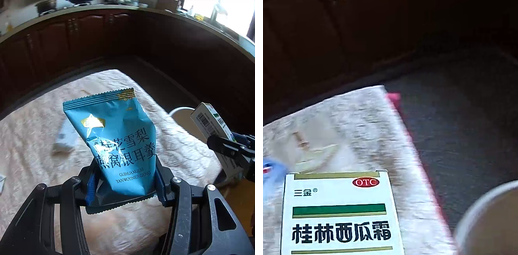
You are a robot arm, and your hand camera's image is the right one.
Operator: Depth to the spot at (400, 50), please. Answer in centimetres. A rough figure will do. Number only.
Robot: 150
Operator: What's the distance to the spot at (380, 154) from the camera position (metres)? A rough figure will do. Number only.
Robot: 0.33
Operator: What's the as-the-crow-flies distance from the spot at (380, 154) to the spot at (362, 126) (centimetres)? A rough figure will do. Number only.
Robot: 7
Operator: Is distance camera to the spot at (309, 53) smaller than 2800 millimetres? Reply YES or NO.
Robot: YES.
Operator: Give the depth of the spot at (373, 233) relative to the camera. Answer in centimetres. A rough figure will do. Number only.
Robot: 10
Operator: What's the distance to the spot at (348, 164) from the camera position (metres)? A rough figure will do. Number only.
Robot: 0.33
